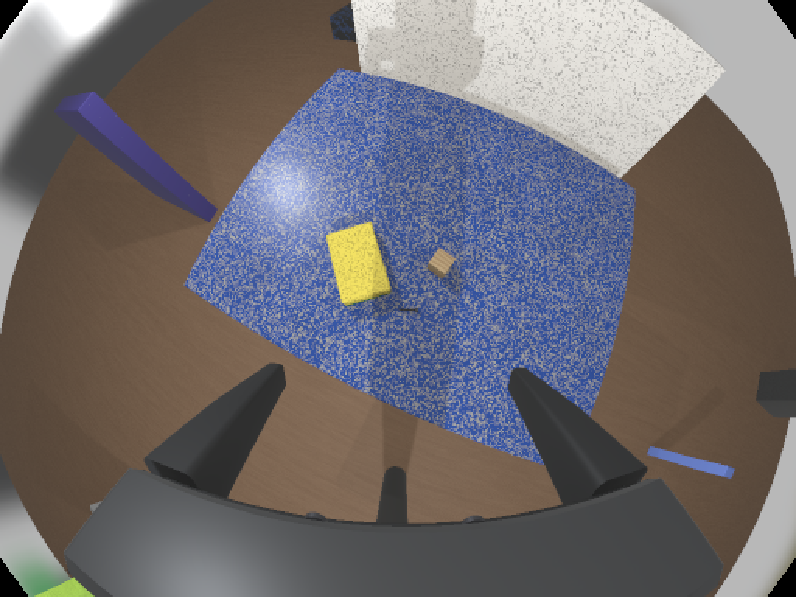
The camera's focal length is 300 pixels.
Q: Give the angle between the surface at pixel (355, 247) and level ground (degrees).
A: approx. 0 degrees
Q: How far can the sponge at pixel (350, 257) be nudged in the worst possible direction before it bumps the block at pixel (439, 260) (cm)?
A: approx. 5.8 centimetres
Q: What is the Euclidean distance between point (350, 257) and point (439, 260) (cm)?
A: approx. 12.1 centimetres
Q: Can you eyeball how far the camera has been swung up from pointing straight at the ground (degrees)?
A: approx. 12 degrees
